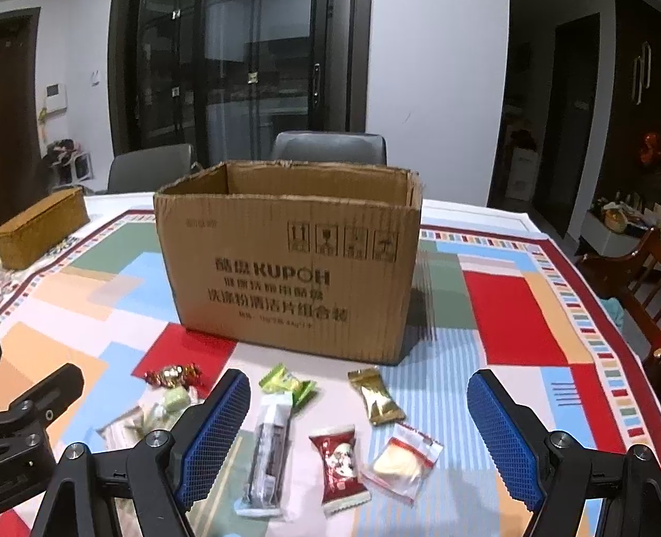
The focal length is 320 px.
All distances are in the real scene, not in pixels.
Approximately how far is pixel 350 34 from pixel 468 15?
1.713 feet

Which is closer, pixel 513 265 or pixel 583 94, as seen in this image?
pixel 513 265

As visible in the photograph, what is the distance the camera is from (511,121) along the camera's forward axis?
2989 mm

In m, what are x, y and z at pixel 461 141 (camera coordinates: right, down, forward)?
(0.562, -0.564, 1.259)

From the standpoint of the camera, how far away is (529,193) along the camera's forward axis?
3013mm

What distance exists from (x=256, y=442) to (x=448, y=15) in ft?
4.978

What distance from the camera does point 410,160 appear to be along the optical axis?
1357mm

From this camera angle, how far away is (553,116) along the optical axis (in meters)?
2.473

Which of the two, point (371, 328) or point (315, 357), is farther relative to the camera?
point (315, 357)

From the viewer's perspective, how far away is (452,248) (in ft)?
1.632

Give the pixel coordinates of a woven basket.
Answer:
(40, 228)

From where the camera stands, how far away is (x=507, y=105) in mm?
2988

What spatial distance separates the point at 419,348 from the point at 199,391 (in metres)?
0.215

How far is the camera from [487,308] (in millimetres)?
360

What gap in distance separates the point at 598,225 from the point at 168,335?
248.1 cm

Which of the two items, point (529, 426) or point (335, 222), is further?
point (335, 222)

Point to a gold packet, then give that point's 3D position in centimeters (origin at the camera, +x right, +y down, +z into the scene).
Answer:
(376, 398), at (3.7, 10.6, 24.8)

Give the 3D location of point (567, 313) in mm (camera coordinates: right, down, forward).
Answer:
(313, 57, 343)

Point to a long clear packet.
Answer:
(270, 450)

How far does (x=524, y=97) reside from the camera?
2.822 meters

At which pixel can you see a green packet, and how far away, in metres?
(286,384), 0.256 metres

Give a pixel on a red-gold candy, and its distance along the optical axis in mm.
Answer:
(173,374), 257 mm

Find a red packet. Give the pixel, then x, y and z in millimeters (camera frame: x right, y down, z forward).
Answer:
[342, 463], at (6, 131, 190)
